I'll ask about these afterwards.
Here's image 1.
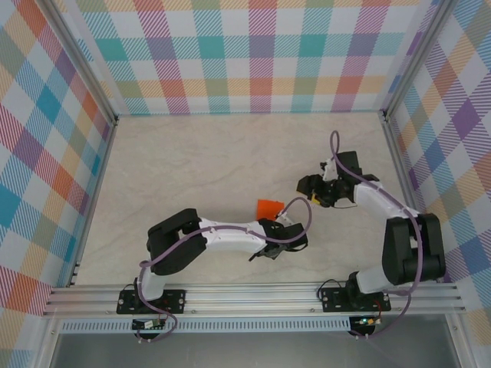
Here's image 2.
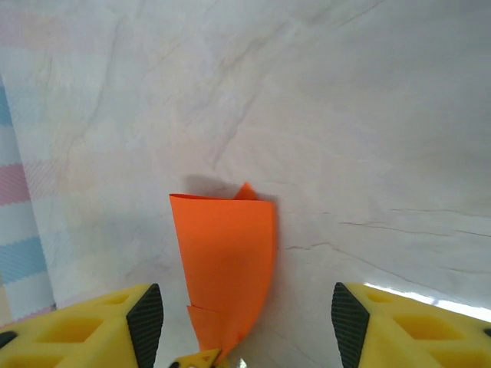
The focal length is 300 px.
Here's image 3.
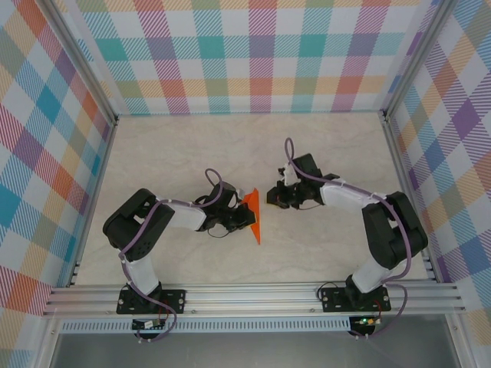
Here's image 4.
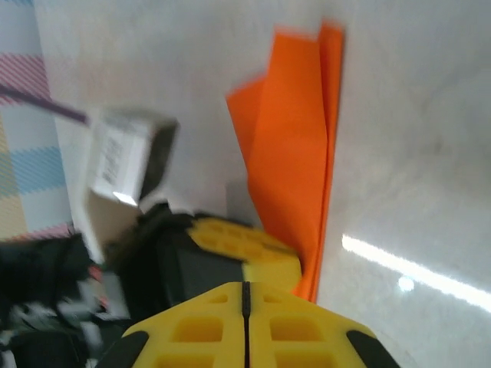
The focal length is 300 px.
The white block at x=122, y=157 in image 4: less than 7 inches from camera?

yes

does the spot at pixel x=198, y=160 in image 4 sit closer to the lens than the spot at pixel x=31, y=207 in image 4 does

yes

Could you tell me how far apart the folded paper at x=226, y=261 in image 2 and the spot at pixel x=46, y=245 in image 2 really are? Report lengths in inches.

22.3 inches

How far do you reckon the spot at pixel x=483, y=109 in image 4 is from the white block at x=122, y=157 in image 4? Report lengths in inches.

5.6 inches

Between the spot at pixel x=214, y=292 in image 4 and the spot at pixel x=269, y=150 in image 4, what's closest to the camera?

the spot at pixel x=214, y=292 in image 4

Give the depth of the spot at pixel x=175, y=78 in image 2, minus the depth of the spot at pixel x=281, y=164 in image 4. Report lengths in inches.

2.8 inches

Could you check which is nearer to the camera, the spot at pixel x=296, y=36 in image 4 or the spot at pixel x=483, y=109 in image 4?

the spot at pixel x=483, y=109 in image 4

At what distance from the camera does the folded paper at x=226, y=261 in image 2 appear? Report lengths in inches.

8.7 inches

